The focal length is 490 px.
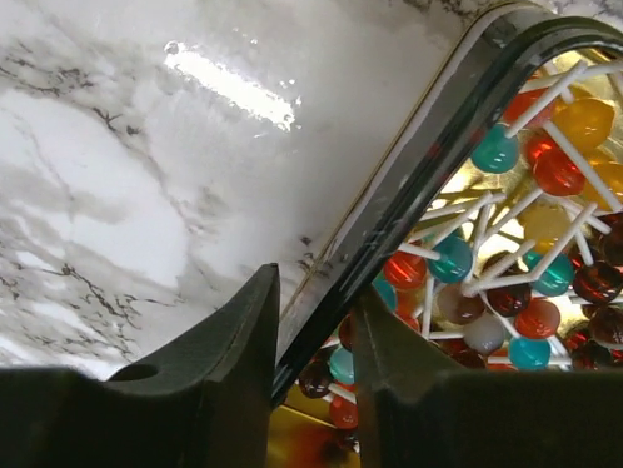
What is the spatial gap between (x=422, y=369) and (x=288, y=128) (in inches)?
3.70

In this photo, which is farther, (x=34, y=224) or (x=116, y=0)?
(x=34, y=224)

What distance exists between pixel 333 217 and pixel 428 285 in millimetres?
38

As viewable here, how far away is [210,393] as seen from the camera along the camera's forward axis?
3.00 inches

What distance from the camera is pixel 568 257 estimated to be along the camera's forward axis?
0.149 m

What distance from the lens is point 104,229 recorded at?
178 millimetres

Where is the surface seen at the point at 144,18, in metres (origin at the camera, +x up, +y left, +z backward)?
(0.061, 0.047, -0.139)

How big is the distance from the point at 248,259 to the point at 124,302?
0.055m

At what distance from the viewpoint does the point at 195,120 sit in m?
0.153

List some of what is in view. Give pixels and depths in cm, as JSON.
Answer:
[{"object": "marble table", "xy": [89, 144], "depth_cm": 16.1}]

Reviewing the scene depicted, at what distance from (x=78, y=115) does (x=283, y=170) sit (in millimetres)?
66

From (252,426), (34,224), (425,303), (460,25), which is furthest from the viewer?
(34,224)

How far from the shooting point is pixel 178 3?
0.136 m

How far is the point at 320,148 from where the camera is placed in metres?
0.152

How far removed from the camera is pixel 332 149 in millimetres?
152

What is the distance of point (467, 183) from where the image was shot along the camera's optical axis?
0.472 feet

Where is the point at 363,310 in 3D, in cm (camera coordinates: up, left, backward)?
(-1.7, -1.2, -11.2)

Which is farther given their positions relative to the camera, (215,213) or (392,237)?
(215,213)
